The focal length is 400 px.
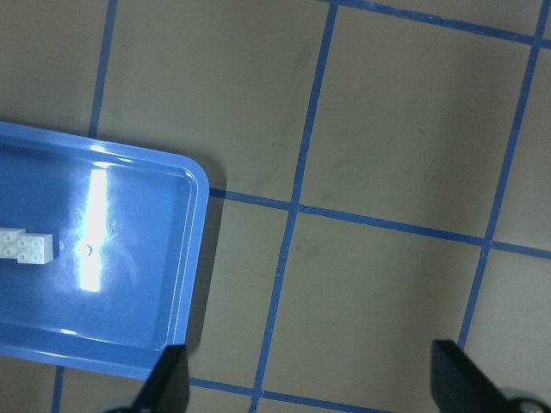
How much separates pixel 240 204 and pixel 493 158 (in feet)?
0.986

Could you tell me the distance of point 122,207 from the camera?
47.0 cm

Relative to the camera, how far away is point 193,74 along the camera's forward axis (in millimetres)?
453

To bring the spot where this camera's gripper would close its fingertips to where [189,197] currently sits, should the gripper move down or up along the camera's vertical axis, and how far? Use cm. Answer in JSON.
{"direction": "up", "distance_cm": 6.8}

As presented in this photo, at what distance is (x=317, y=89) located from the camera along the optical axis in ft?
1.497

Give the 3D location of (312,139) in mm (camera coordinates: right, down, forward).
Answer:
(40, -77, 463)

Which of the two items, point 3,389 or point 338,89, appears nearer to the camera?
point 338,89

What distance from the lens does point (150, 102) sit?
0.457m

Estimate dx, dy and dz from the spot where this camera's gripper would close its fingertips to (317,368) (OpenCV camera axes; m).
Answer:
(0.038, 0.144, 0.337)

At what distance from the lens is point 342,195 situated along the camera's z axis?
1.546 ft

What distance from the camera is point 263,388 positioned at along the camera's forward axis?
500 mm

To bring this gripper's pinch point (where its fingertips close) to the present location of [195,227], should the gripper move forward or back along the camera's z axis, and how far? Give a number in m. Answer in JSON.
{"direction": "forward", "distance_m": 0.284}

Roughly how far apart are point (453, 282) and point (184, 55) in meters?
0.413

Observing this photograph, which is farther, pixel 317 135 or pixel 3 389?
pixel 3 389

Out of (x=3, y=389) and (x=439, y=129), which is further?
(x=3, y=389)

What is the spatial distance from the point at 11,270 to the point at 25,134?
168 millimetres

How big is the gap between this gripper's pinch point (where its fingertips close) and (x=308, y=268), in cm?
32.3

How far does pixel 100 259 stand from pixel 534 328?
0.536 m

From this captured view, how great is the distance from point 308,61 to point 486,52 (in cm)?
20.2

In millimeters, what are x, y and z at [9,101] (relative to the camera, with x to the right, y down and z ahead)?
(-307, -120, 456)

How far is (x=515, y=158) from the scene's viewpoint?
18.38 inches

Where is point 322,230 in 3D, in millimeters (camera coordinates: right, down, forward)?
(54, 28, 476)

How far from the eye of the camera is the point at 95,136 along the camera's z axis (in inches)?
18.17

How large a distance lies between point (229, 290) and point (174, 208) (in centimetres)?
11.8

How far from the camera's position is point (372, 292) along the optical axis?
485mm
